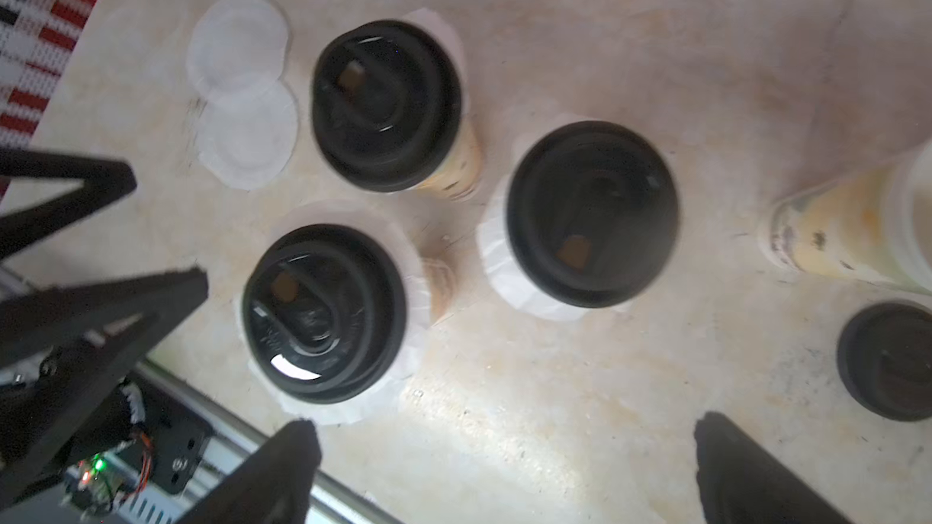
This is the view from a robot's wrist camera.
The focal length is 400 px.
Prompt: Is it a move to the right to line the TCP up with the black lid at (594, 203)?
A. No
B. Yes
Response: B.

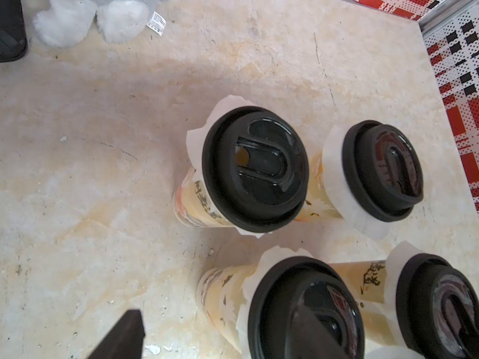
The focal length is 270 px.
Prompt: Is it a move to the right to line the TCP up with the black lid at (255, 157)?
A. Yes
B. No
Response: A.

